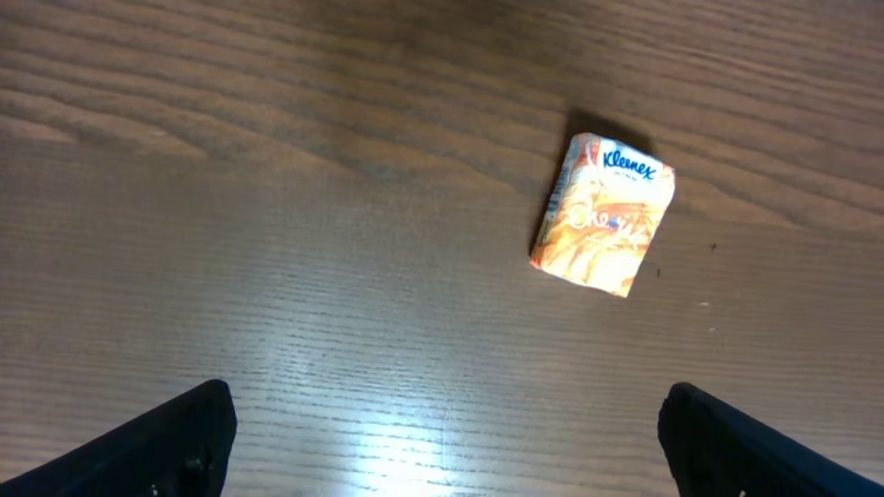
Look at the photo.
I need the offset from my fingertips to the orange packet along my own left/right, up/down and forward/back axes. A rough figure will do. Reply in plain English.
Answer: 3 inches to the right, 0 inches up and 6 inches forward in the hand's frame.
